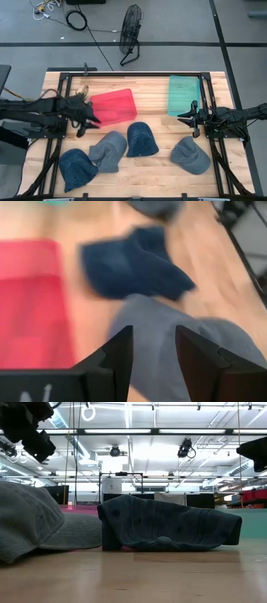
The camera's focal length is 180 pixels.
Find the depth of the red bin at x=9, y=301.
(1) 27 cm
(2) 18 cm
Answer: 1
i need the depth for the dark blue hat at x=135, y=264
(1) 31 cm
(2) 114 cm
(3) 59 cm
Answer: 1
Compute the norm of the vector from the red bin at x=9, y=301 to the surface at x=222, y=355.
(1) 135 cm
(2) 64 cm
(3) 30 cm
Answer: 3
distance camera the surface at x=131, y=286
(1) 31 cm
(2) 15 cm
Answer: 1
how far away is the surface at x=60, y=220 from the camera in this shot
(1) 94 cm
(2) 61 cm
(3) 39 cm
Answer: 3
